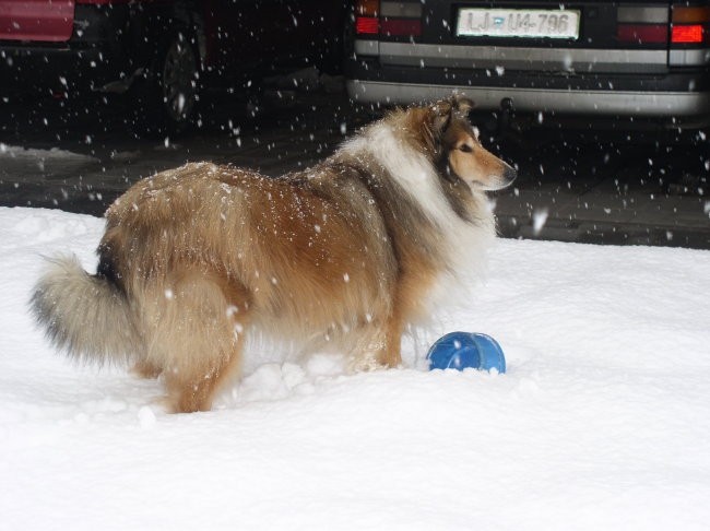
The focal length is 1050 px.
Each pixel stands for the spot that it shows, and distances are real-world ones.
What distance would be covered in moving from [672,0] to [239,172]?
10.6ft

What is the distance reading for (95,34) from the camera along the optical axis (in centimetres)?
676

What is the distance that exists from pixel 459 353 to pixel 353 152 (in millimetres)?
817

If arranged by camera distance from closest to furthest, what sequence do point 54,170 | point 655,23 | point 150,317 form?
point 150,317 < point 655,23 < point 54,170

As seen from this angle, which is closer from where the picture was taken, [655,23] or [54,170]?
[655,23]

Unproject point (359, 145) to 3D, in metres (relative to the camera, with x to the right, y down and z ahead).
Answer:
(0.02, -0.43, 3.82)

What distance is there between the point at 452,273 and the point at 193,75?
447cm

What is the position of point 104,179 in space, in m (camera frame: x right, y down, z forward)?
(-1.59, -0.54, 6.66)

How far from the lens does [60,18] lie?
673cm

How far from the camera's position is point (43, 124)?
28.3ft

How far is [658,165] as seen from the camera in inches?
283

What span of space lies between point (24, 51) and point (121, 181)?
44.2 inches

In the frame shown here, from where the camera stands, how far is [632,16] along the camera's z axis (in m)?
5.75

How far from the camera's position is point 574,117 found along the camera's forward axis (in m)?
6.02

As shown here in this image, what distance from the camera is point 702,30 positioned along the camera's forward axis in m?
5.74

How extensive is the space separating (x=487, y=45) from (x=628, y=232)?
4.40ft

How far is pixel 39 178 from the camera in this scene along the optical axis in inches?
265

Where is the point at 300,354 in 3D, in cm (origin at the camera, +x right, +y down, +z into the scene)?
(-20, 32, 382)

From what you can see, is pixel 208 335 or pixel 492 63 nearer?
pixel 208 335

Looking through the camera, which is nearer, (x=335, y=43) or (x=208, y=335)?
(x=208, y=335)

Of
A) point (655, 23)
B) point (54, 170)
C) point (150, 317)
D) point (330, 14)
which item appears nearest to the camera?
point (150, 317)

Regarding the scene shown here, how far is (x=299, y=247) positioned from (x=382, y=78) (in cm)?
303

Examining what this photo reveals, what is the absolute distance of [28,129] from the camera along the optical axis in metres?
8.38
